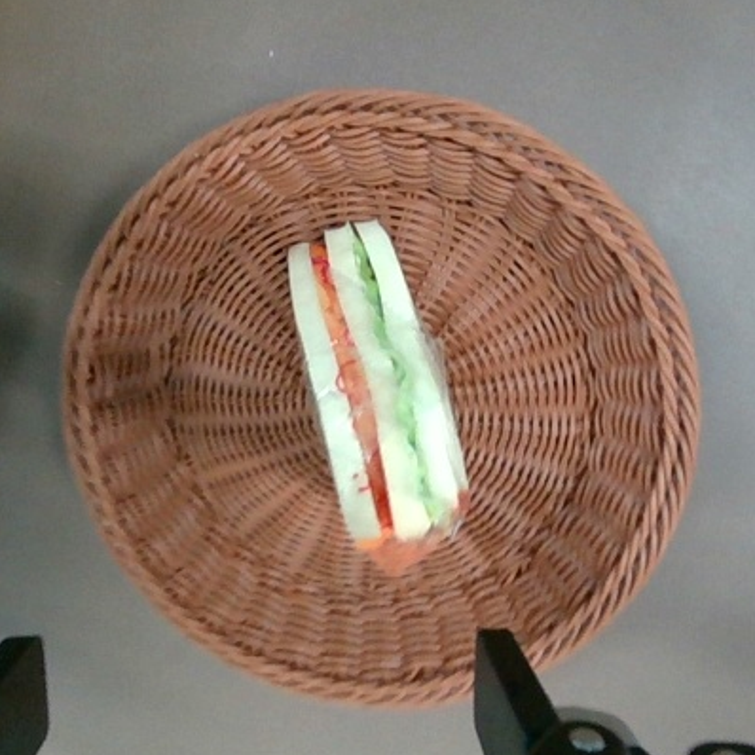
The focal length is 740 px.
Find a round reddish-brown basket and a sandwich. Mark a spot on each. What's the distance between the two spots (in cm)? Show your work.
Round reddish-brown basket: at (173, 552), depth ≈ 38.5 cm
Sandwich: at (376, 395), depth ≈ 28.9 cm
Gap in the image plane ≈ 13.4 cm
Depth gap = 38.5 − 28.9 = 9.6 cm
Distance = √(gap in the image plane² + depth gap²) = √(13.4² + 9.6²) = 16.5 cm
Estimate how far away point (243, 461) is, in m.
0.393
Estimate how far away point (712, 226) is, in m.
0.352
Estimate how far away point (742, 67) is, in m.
0.335
